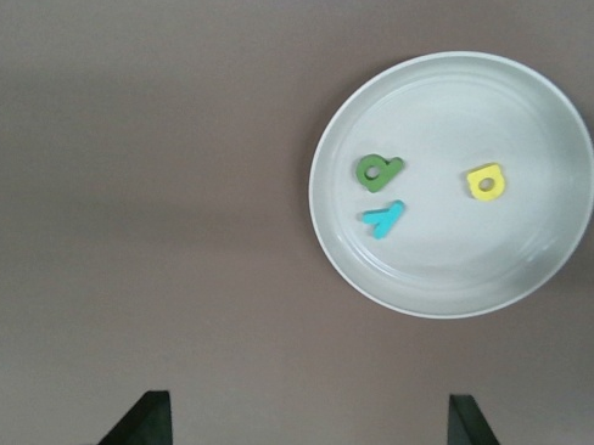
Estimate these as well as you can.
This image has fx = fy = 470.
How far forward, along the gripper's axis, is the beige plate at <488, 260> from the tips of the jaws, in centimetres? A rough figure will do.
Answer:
21
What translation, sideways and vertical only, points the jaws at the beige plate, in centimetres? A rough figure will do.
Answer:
right: 13 / up: 1
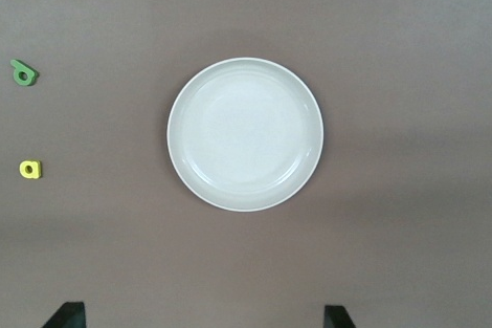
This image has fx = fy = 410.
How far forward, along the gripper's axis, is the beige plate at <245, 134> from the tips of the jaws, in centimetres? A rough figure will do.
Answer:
38
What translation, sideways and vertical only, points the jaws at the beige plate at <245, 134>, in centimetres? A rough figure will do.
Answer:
right: 3 / up: 6
